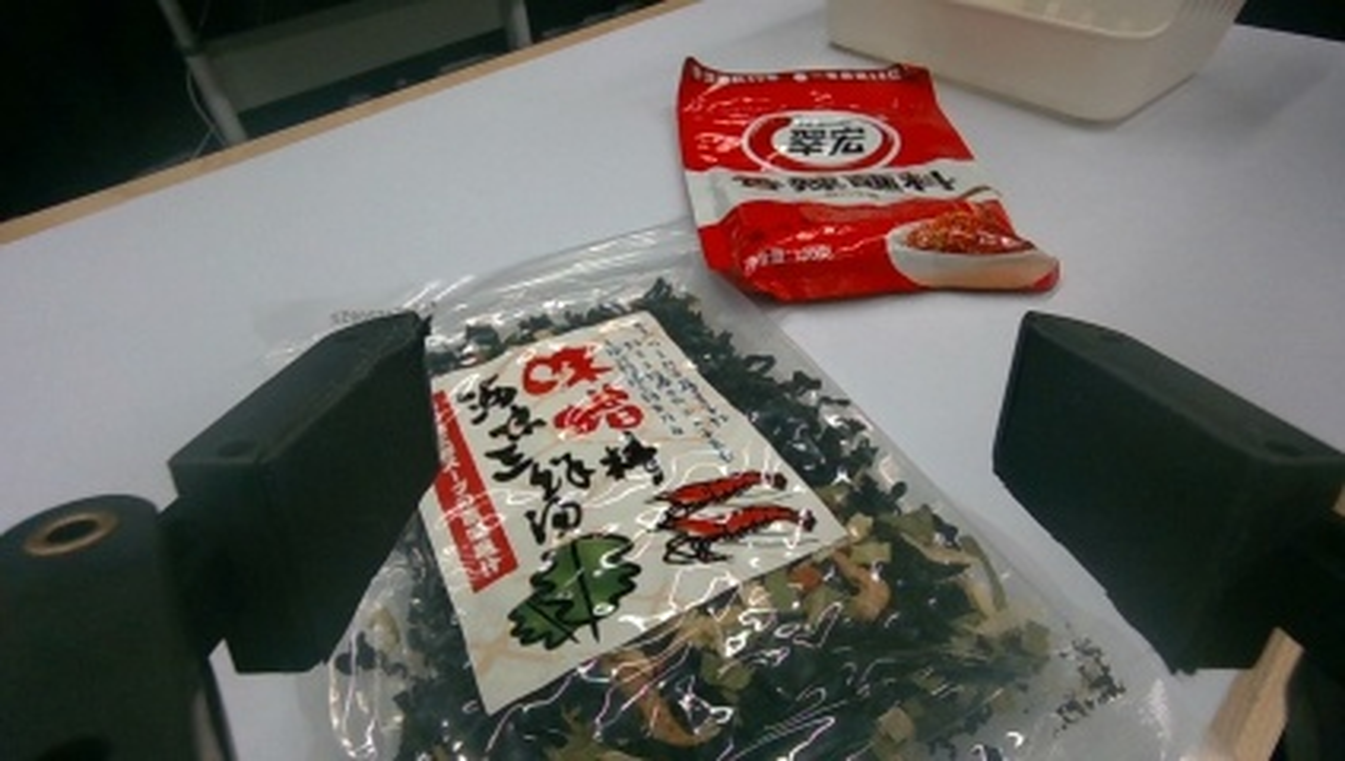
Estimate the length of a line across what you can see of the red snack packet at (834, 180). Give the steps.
Actual size ≈ 15.6 cm
Opposite edges: (686, 180), (988, 180)
Size in pixels = 988 - 686 = 302 px
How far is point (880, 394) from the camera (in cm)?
25.1
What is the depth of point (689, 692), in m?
0.15
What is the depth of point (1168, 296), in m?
0.28
